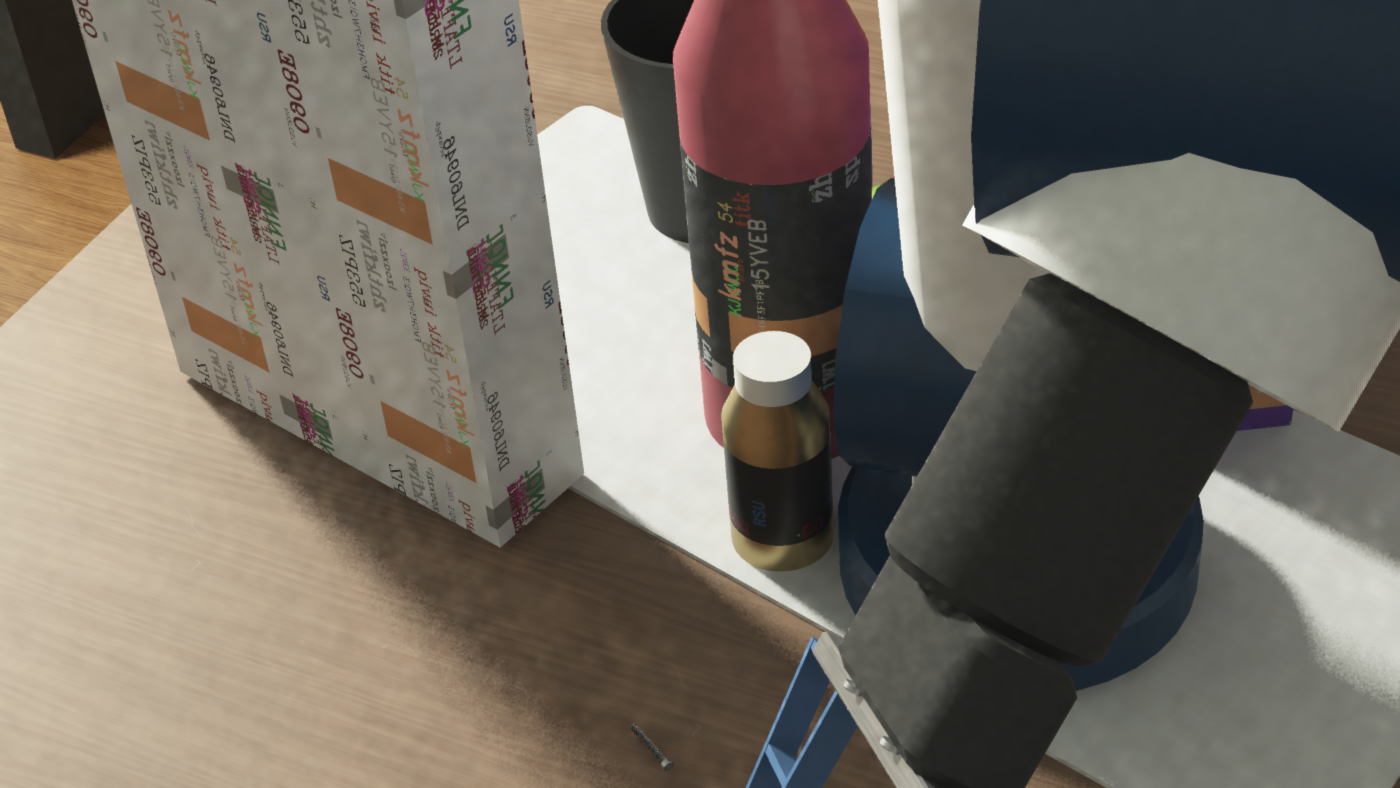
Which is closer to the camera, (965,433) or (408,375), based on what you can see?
(965,433)

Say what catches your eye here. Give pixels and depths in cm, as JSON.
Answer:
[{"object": "bolt", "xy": [652, 748], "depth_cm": 84.9}]

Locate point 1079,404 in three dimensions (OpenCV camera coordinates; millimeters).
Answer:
(72, 2, 425)

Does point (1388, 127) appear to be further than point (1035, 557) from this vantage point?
No

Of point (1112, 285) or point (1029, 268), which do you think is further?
point (1029, 268)

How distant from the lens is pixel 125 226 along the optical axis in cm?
112.9

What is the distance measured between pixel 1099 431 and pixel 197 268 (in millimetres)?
619

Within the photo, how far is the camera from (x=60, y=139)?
284.0 centimetres

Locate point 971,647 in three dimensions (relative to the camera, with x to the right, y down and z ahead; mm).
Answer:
(51, 48, 420)

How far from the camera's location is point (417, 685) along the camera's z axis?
88.5 cm

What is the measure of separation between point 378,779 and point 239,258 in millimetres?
232

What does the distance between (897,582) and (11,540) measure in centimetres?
59.9

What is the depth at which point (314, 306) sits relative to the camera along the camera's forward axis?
0.92 meters

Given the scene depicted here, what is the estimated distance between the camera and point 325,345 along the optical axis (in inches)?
36.71

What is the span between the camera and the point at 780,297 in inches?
35.38

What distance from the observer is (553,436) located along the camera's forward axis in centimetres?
93.5

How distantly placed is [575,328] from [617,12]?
0.15 metres

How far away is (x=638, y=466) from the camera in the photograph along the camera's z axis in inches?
38.10
